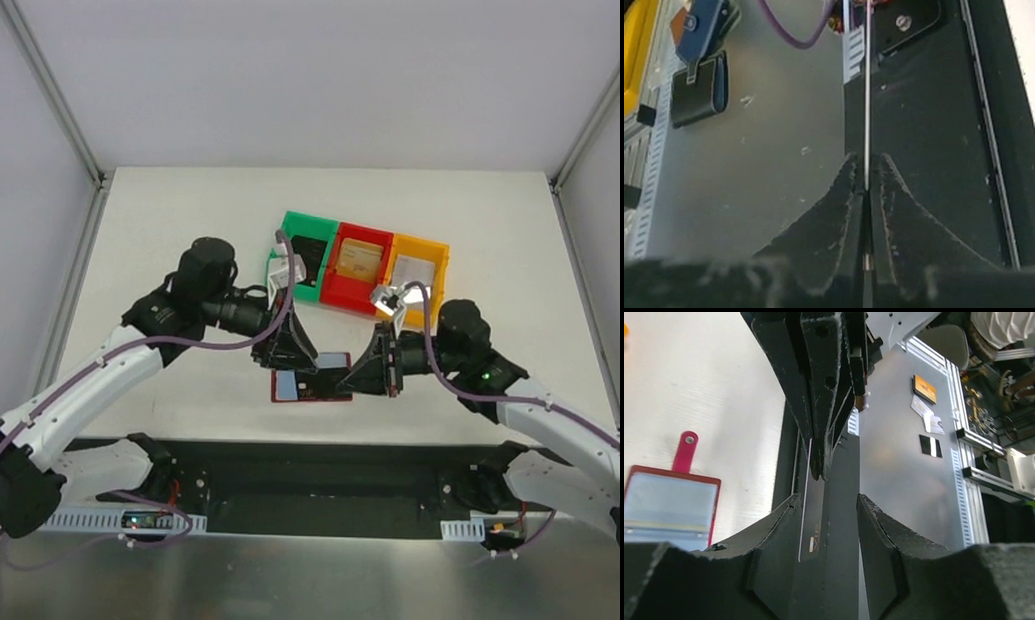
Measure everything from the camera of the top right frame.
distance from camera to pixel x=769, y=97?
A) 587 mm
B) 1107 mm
A
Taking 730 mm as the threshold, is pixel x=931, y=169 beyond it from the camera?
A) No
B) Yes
A
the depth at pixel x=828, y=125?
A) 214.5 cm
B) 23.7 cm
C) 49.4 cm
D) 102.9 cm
C
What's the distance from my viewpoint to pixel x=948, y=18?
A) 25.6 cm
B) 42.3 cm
B
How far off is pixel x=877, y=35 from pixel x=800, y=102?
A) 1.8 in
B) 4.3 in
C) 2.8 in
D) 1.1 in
B
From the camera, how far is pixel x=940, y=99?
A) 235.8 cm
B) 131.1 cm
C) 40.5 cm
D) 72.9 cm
C
